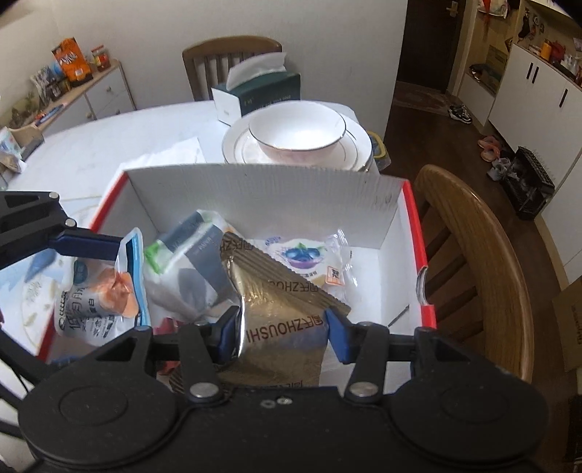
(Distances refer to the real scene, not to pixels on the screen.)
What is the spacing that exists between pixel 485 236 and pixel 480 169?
1.622 meters

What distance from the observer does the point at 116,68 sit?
2.580 ft

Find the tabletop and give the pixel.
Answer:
(109, 146)

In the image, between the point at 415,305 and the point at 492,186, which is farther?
the point at 492,186

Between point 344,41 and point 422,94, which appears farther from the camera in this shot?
point 422,94

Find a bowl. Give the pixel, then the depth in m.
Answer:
[298,135], 0.306 m

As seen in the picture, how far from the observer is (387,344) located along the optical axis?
7.9 cm

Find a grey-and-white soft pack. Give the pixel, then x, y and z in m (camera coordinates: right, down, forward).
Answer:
(189,262), at (-0.082, 0.011, 0.205)

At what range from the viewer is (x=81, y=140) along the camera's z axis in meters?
0.485

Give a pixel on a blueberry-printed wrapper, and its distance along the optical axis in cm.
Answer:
[306,258], 22.5 cm

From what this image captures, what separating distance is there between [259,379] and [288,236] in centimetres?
18.6

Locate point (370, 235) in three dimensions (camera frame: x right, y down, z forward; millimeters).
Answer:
(79, -14, 263)

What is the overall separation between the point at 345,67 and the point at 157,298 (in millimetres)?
1098

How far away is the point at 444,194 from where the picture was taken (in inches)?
13.04

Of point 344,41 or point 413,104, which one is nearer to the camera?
point 344,41

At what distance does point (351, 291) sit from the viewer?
0.842 feet

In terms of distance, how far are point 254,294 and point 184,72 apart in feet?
3.839

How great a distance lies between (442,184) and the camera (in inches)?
12.94

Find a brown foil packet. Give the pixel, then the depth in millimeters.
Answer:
(280, 302), 121 millimeters

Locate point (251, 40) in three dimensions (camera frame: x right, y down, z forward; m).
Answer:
(-0.153, -0.782, 0.781)

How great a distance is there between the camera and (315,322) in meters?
0.122

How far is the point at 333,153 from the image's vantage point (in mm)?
310

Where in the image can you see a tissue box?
(255, 95)
